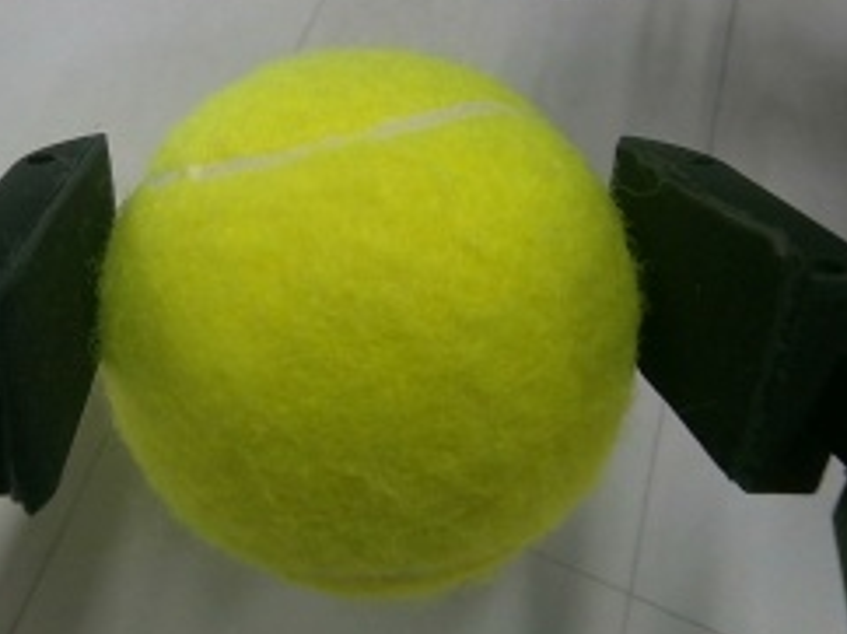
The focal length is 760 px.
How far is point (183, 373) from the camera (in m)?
0.07
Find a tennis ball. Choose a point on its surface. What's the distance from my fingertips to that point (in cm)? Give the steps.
Where the fingertips would meet: pixel (344, 222), depth ≈ 10.8 cm
Tennis ball: pixel (369, 309), depth ≈ 7.3 cm
Ahead = object depth − fingertip depth = 7.3 − 10.8 = -3.5 cm
Right of the fingertips ≈ 0.1 cm
Down from the fingertips ≈ 1.0 cm
Straight-line distance = √(ahead² + right² + down²) = √((-3.5)² + 0.1² + 1.0²) = 3.6 cm
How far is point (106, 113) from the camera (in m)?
0.14
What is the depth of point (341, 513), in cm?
7.6
